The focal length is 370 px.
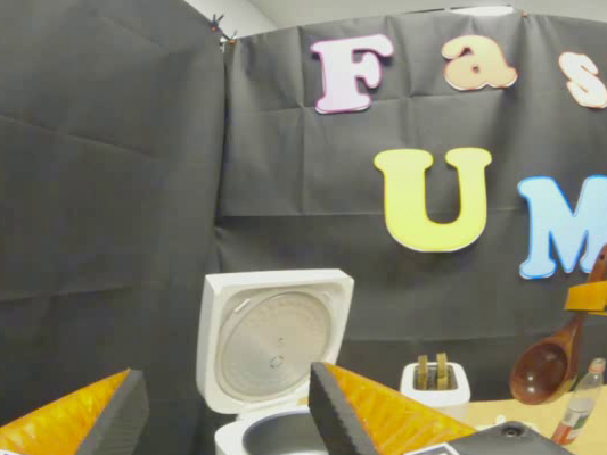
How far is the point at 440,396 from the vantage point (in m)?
0.573

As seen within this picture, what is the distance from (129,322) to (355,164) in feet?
2.697

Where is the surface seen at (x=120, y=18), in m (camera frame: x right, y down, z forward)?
(-0.495, -0.696, 0.789)

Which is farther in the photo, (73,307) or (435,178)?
(435,178)

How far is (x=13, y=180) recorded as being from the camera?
1.767 feet

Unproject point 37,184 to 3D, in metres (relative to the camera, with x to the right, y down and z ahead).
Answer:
(-0.542, -0.097, 0.595)

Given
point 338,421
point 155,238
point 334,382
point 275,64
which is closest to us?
point 338,421

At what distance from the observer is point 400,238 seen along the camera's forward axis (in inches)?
38.76

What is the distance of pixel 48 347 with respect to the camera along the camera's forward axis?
596mm

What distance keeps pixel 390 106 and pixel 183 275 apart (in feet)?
2.912

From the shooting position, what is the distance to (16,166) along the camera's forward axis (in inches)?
21.46

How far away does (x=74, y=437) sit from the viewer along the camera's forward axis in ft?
0.251

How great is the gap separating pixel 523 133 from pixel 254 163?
89.5cm

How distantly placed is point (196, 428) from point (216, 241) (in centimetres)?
73.1

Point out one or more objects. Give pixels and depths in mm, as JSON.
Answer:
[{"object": "open rice cooker", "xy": [279, 446], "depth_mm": 510}]

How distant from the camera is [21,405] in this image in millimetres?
503

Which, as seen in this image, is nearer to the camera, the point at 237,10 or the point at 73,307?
the point at 73,307

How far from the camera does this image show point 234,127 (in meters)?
1.262
